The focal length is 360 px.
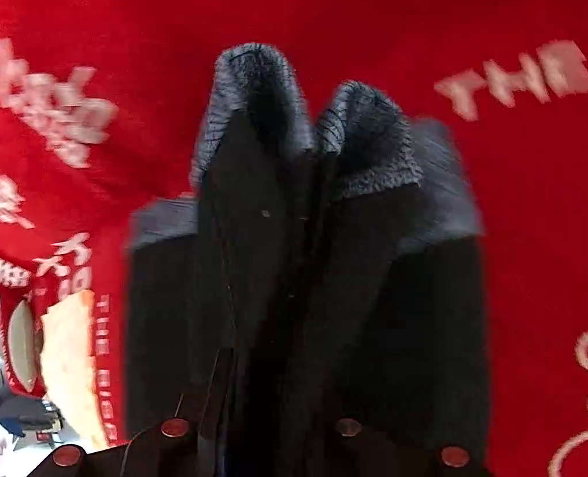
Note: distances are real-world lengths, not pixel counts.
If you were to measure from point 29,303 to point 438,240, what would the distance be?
1605 mm

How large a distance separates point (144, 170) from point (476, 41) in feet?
1.155

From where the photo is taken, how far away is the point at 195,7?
17.3 cm

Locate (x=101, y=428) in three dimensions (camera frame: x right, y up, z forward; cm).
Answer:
(-34.4, -34.1, 50.8)

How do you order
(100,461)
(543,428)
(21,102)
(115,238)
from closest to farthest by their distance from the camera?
(100,461) < (543,428) < (21,102) < (115,238)

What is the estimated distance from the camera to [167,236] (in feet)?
0.814

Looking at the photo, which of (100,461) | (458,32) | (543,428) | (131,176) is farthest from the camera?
(131,176)

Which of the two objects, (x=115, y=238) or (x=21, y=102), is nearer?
(x=21, y=102)

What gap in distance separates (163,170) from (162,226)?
154mm

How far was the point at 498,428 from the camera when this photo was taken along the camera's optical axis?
0.438 ft

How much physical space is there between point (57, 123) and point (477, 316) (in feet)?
1.190

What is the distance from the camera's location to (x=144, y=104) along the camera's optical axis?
259 mm

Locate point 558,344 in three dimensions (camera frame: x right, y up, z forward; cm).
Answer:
(12.3, -4.4, 12.4)

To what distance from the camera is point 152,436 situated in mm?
71

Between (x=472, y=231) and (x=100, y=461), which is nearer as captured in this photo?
(x=100, y=461)

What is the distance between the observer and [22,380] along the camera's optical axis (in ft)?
3.440

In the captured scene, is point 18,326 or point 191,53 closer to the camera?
point 191,53

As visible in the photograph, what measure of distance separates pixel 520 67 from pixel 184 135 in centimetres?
27.9

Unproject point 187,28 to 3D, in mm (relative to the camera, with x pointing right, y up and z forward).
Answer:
(-63, 134, 188)

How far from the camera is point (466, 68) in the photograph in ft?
0.570

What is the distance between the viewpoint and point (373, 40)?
0.674 ft

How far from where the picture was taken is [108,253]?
541mm

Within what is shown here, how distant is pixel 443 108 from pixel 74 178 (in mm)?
413
